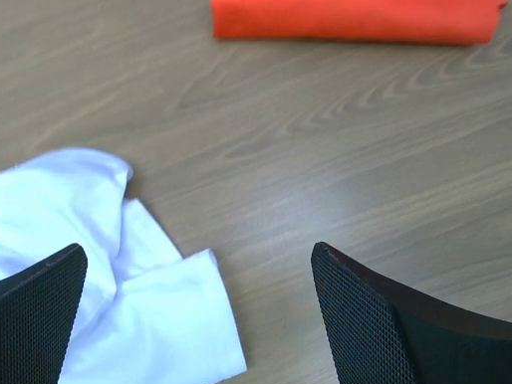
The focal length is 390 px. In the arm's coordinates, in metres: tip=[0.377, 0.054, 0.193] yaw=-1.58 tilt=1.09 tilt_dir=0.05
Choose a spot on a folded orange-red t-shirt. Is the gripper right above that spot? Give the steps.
Folded orange-red t-shirt: pixel (358, 0)
Going straight down, the gripper lands at: (228, 270)
Offset right in the image ≈ 0.112 m
Offset up in the image ≈ 0.212 m
Image right, in the arm's axes = (cos(yaw), sin(yaw)) = (cos(-1.58), sin(-1.58)) = (-0.009, -1.000)
Image up, in the arm's axes = (-sin(yaw), cos(yaw)) = (1.000, -0.009)
Move = offset right × image right + offset up × image up = 0.112 × (-0.009, -1.000) + 0.212 × (1.000, -0.009) = (0.211, -0.114) m
New position = tip + move = (0.377, 0.054) + (0.211, -0.114) = (0.588, -0.060) m
Distance to move = √(0.211² + (-0.114)²) = 0.240 m
Lined up (within 0.02 m)? 0.240 ≥ 0.02, so no
